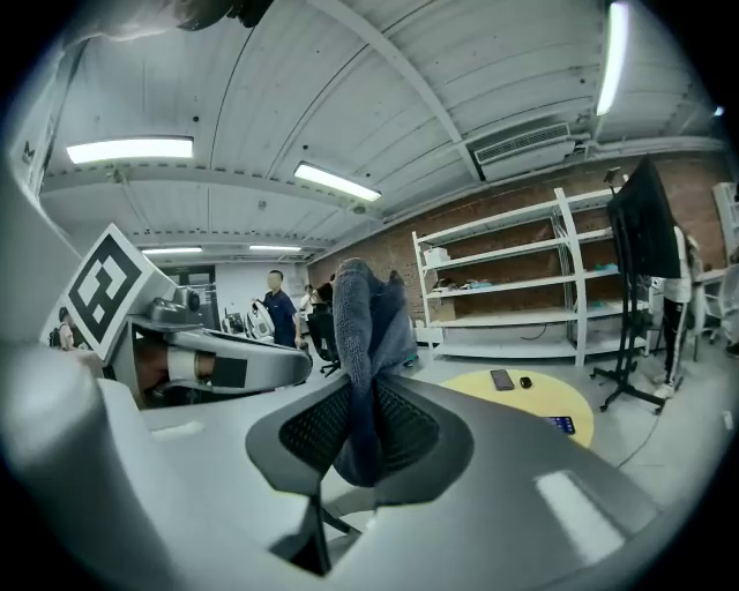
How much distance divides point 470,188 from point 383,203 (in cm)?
155.6

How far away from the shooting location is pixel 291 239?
4024 millimetres

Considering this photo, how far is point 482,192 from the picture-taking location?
217.9 cm

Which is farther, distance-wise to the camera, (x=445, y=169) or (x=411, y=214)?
(x=411, y=214)

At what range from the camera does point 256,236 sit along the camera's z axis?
3438 mm

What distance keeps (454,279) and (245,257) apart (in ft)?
17.11

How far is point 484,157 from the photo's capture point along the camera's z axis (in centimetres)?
154.8

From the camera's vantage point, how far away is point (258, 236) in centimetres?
345.5

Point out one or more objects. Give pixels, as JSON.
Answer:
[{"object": "cloth", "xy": [368, 329]}]

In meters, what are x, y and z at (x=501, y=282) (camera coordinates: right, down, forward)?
(1.937, -0.126, 2.139)

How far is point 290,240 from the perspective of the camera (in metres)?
4.00

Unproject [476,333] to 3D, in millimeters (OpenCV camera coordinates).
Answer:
(1705, 659, 2420)

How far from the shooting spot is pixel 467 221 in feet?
7.93

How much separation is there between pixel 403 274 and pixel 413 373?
189.0 centimetres

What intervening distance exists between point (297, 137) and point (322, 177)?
19.69 inches

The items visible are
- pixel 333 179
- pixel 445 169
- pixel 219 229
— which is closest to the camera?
pixel 333 179

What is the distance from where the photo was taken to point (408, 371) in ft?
7.29

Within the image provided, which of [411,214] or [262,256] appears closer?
[411,214]
